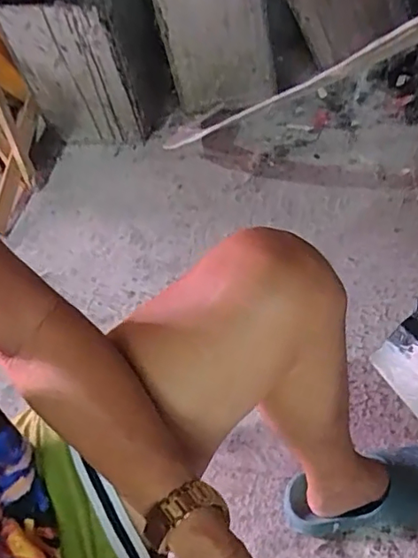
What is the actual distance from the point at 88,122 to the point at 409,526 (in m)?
1.121

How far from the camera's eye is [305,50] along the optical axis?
4.744 feet

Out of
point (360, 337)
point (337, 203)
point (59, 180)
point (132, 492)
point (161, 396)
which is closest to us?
point (132, 492)

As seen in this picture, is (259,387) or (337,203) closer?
(259,387)

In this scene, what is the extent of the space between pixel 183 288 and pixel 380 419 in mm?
524

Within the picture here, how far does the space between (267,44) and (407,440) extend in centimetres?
98.9

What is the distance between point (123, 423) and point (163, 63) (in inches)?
45.45

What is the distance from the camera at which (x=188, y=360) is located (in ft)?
1.375

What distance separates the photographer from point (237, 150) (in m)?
1.319

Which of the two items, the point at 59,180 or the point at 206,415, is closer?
the point at 206,415

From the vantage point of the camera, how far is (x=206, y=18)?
1.280m

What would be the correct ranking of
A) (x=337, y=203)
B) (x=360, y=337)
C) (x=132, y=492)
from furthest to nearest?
(x=337, y=203)
(x=360, y=337)
(x=132, y=492)

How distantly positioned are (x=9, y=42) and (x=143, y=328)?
1.077 m

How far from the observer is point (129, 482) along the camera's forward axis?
0.370 meters

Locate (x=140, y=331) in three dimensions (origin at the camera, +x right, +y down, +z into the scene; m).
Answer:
(-0.049, 0.045, 0.434)

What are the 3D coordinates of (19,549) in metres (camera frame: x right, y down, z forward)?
(-0.131, 0.194, 0.387)

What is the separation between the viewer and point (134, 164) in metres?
1.363

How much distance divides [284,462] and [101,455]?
1.570 ft

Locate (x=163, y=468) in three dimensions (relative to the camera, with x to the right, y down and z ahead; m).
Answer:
(-0.030, 0.132, 0.367)

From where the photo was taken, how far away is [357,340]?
91.7cm

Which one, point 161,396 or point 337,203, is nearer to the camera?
point 161,396

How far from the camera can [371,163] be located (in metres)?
1.183

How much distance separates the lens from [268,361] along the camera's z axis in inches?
16.81
